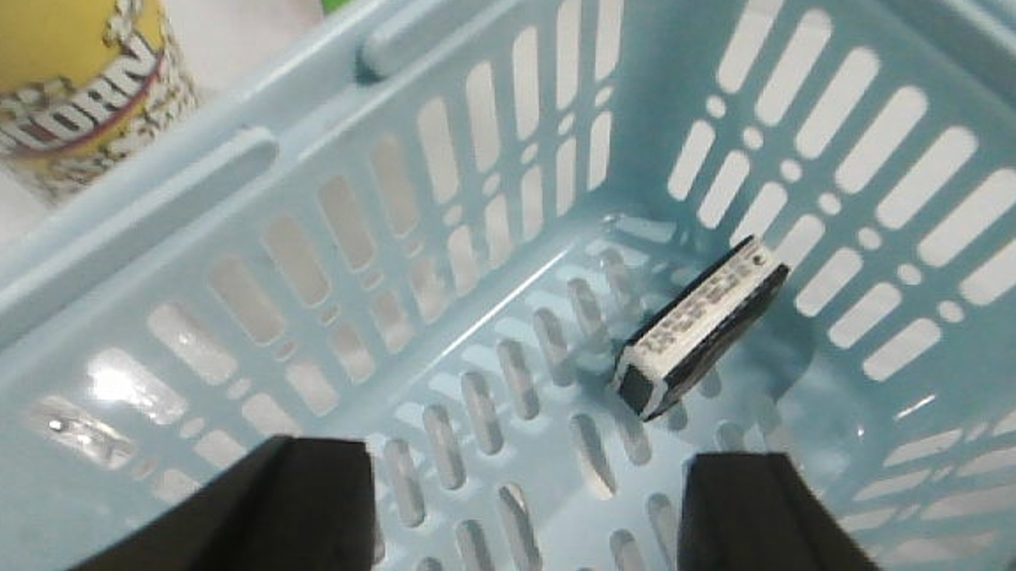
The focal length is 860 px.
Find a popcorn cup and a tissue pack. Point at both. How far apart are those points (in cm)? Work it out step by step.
Popcorn cup: pixel (71, 55), depth ≈ 30.5 cm
Tissue pack: pixel (704, 324), depth ≈ 33.8 cm
Difference across the image ≈ 24.6 cm
Depth difference = 33.8 - 30.5 = 3.3 cm
Distance = sqrt(difference across the image^2 + depth difference^2) = sqrt(24.6^2 + 3.3^2) = 24.8 cm
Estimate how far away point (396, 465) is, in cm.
37.3
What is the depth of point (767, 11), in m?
0.287
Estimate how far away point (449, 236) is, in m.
0.328
